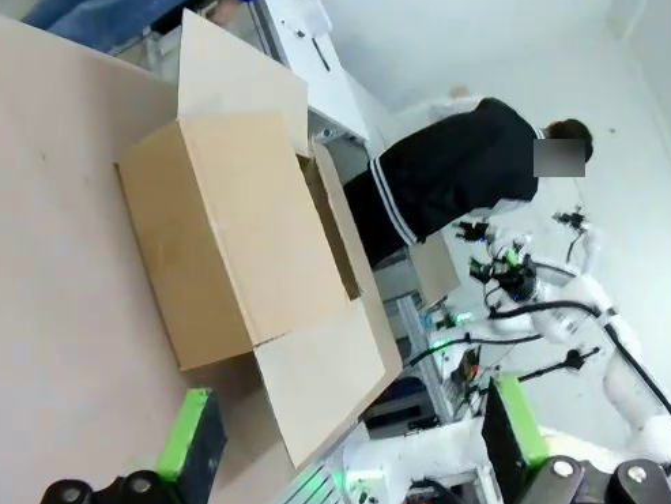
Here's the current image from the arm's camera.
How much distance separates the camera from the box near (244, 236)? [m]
Somewhere near 0.508 m.

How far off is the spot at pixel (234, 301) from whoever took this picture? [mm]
Around 465 mm.

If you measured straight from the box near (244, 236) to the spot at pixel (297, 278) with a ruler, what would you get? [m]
About 0.096 m, straight-line.

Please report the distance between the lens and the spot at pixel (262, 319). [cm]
It's about 48.6 cm away.

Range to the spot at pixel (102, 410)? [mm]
391 mm.

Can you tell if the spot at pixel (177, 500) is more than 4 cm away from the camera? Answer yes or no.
Yes.

